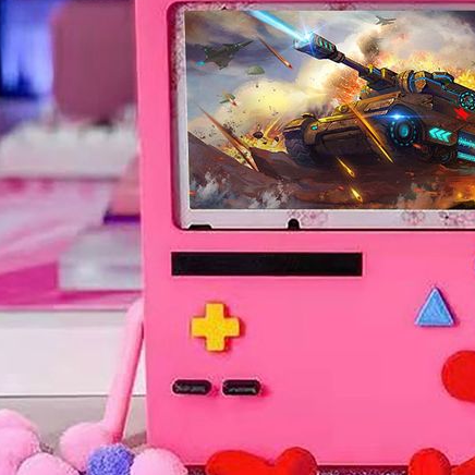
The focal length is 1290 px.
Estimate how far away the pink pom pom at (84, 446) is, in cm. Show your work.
Edge pixels: (63, 460), (102, 423)
Real size ≈ 3.0 cm
Size in pixels = √((102 - 63)² + (460 - 423)²) = 54 px
Distance from the camera = focal length · real size / size in pixels = 1290 · 3.0 / 54 = 71.7 cm
